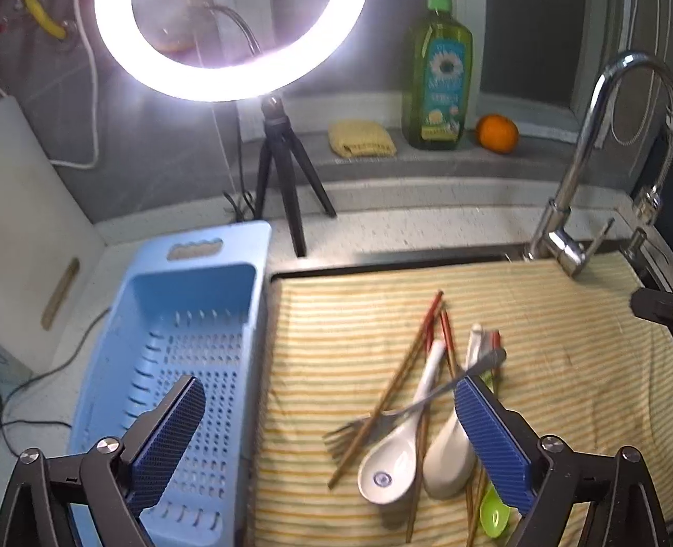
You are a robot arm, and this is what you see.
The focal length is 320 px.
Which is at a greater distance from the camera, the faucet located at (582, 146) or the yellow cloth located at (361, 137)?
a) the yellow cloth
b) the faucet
a) the yellow cloth
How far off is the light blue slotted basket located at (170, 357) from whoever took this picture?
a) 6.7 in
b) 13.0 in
b) 13.0 in
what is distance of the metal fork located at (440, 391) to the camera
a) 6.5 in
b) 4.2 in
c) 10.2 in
c) 10.2 in
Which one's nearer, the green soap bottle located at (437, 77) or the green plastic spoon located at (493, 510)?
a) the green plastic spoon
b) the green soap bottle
a) the green plastic spoon
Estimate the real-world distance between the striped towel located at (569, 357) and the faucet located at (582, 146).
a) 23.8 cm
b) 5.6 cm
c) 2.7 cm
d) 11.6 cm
a) 23.8 cm
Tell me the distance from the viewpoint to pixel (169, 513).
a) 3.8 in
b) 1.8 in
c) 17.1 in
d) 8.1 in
d) 8.1 in
